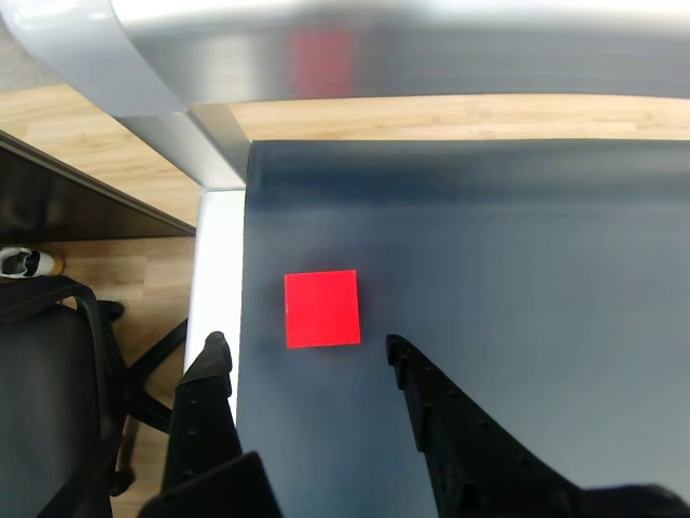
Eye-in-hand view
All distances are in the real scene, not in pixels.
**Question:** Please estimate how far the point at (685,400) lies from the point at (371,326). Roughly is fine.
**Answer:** Just about 164 millimetres.

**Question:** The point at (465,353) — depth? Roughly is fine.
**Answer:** The depth is 196 millimetres.

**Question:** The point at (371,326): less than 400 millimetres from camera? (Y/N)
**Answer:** Y

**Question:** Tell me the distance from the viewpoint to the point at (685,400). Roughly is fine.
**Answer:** Roughly 187 millimetres.

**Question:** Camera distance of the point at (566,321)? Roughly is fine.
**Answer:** Maybe 196 millimetres.

